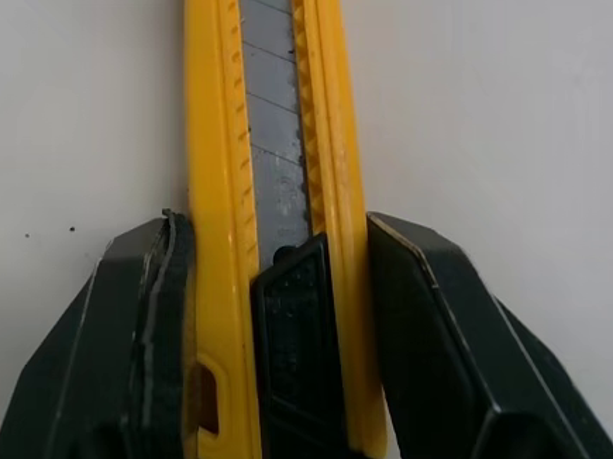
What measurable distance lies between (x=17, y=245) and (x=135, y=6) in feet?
0.166

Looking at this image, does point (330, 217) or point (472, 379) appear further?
point (330, 217)

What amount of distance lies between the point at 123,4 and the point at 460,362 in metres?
0.088

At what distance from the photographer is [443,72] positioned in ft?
0.348

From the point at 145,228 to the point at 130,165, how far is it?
1.9cm

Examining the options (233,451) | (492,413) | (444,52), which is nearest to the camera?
(492,413)

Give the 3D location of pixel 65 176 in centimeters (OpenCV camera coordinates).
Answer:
(-4.4, -1.0, 9.8)

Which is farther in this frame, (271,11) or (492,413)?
(271,11)

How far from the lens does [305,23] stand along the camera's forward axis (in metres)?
0.099

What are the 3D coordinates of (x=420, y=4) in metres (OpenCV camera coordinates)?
(0.022, -0.044, 0.108)

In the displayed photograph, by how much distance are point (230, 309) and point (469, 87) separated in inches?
2.41

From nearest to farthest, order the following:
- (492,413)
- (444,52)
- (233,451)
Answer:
1. (492,413)
2. (233,451)
3. (444,52)

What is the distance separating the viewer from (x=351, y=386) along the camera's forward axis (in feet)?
0.285

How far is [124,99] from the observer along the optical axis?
0.100m

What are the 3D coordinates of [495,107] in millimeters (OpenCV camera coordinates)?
(35, -23, 107)

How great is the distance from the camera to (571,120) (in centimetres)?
11.0

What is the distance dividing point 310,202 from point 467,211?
0.096 feet

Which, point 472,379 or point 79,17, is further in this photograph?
point 79,17

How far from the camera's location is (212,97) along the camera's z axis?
95 mm

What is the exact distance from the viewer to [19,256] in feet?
0.312

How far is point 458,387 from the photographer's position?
0.063 metres

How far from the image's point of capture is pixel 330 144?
94 millimetres
